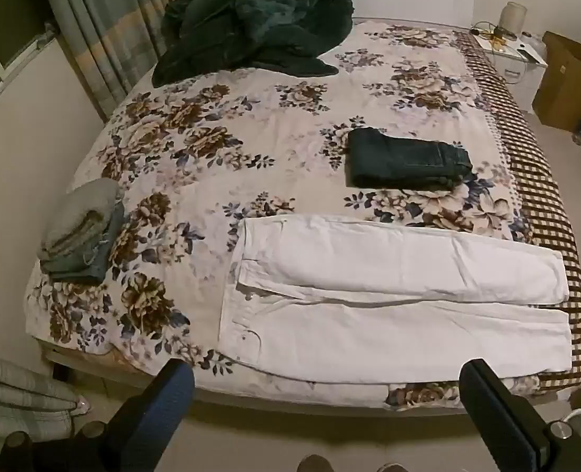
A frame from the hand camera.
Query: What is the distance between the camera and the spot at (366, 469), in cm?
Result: 84.7 centimeters
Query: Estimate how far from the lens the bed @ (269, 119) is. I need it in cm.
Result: 105.9 centimeters
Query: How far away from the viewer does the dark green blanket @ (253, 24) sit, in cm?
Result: 113.0 centimeters
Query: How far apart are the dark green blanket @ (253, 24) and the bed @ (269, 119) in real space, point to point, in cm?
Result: 49.4 centimeters
